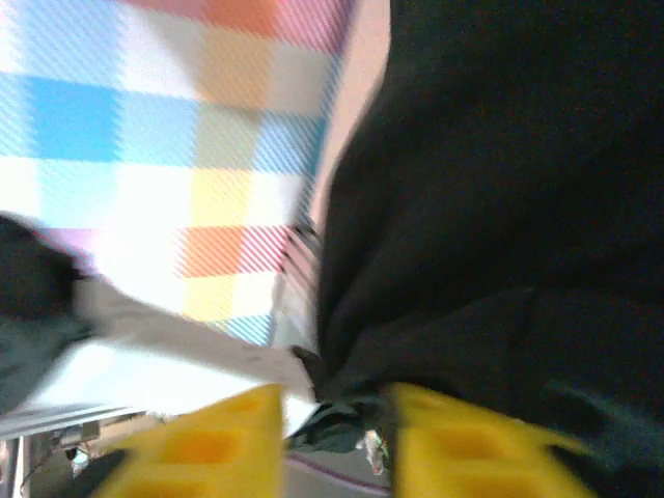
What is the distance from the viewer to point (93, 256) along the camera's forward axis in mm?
528

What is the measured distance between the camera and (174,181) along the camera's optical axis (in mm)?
534

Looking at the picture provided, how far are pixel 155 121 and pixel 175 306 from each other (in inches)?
11.03

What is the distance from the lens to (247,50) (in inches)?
19.67

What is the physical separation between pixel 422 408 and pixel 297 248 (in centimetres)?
56.3

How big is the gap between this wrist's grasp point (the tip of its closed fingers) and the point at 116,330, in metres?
0.179

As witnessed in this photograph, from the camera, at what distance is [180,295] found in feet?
2.039

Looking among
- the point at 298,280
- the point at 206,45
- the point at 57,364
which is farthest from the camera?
the point at 298,280

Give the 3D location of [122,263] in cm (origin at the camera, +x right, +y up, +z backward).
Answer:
(-27.8, -1.7, -55.2)

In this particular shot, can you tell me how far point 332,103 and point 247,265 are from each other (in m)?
0.284

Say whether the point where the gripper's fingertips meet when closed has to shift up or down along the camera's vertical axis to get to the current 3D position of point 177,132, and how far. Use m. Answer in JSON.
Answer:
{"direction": "up", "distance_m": 0.183}

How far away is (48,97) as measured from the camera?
42.6 centimetres

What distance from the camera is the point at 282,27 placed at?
0.506 m

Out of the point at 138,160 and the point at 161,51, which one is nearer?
the point at 161,51

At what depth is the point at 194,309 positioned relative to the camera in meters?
0.648

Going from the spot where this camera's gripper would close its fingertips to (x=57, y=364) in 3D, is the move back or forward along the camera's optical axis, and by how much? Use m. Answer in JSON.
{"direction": "forward", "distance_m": 0.110}

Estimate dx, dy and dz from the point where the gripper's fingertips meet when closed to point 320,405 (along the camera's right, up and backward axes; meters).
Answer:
(-0.007, -0.092, -0.242)

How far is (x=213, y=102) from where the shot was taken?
1.671 feet

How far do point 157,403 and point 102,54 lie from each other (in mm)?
377

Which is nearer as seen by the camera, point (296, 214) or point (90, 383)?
point (90, 383)

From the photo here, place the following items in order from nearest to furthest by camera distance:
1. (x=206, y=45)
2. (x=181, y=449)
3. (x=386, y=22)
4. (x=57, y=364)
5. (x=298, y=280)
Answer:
(x=181, y=449), (x=57, y=364), (x=386, y=22), (x=206, y=45), (x=298, y=280)

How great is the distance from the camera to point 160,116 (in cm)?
48.8

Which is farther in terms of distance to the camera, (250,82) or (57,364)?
(250,82)

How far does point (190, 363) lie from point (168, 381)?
1.6cm

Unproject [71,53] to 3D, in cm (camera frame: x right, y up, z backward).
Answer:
(-26.5, 20.4, -41.8)

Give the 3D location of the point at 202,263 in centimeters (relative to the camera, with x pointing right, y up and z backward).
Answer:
(-18.8, -1.9, -61.5)

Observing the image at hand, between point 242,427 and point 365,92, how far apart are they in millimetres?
457
